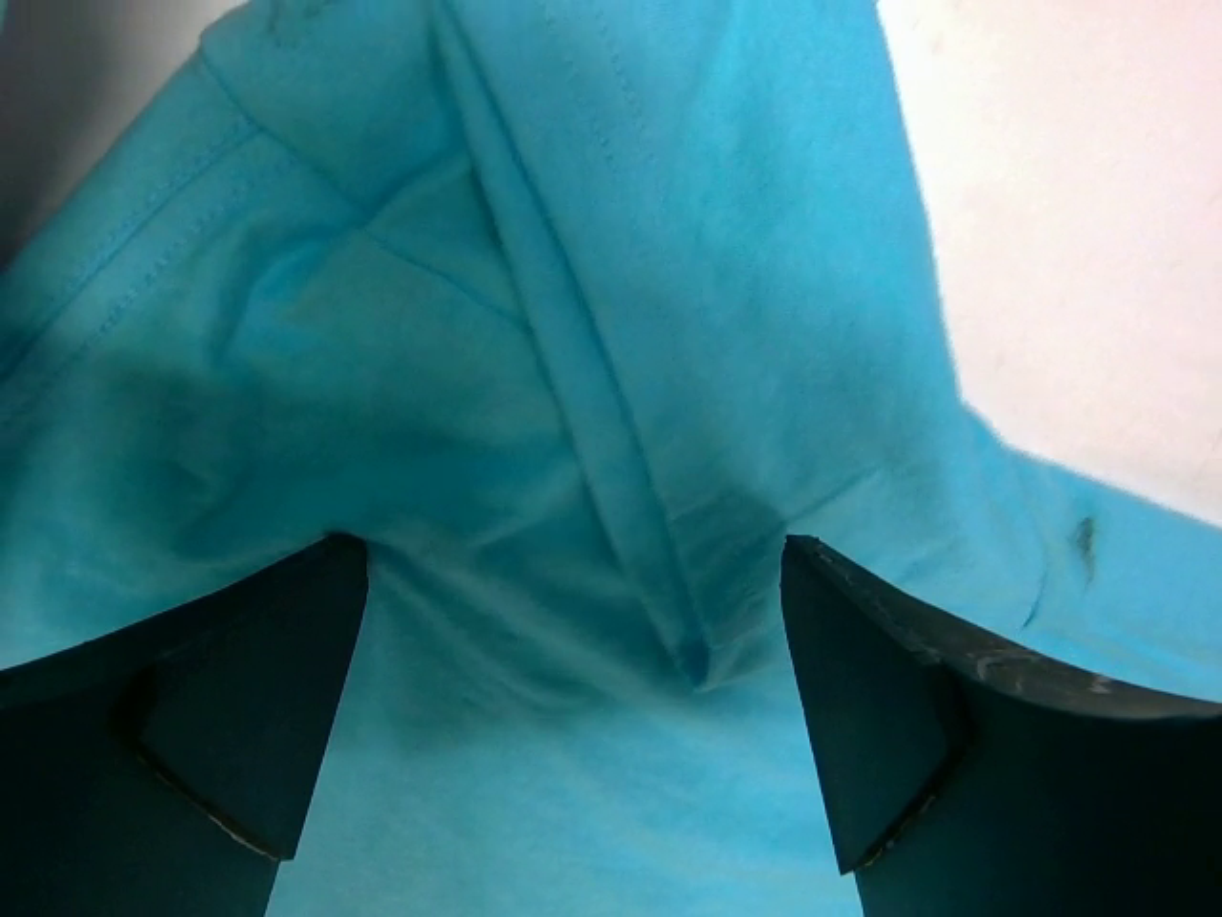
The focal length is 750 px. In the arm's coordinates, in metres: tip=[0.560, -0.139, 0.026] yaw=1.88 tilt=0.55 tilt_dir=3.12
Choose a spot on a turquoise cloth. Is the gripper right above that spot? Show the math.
Turquoise cloth: at (541, 297)
Where the gripper would land: (569, 549)
Error right in the picture ≈ -0.004 m
Error up in the picture ≈ 0.050 m
Picture right, in the arm's axes = (cos(yaw), sin(yaw)) = (cos(1.88), sin(1.88)) = (-0.304, 0.953)
Picture up, in the arm's axes = (-sin(yaw), cos(yaw)) = (-0.953, -0.304)
Move = error right × picture right + error up × picture up = -0.004 × (-0.304, 0.953) + 0.050 × (-0.953, -0.304) = (-0.046, -0.019) m
New position = tip + move = (0.560, -0.139) + (-0.046, -0.019) = (0.514, -0.158) m
Length of the move = √((-0.046)² + (-0.019)²) = 0.050 m
Lined up (within 0.02 m)? 0.050 ≥ 0.02, so no
